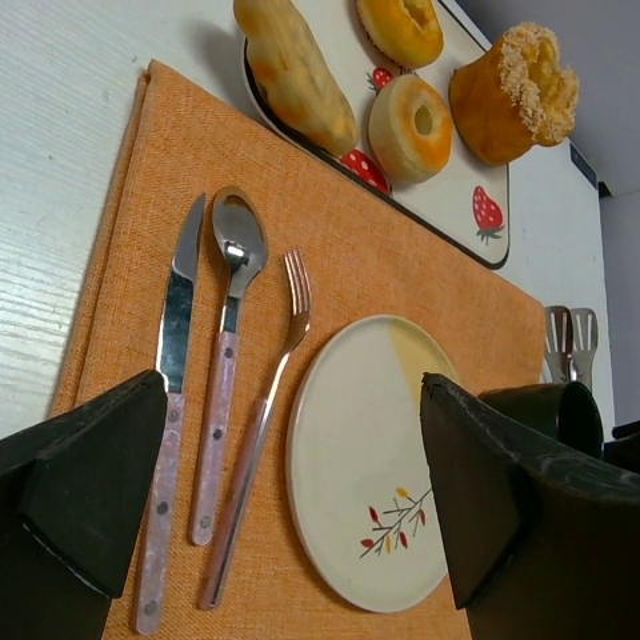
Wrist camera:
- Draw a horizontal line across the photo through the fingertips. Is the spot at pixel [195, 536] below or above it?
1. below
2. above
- 1.
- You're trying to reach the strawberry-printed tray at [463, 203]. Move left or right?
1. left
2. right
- 2.
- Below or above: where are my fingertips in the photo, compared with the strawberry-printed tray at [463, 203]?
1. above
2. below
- 2.
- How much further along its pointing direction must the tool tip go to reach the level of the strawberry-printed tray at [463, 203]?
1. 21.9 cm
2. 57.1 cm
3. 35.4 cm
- 3.
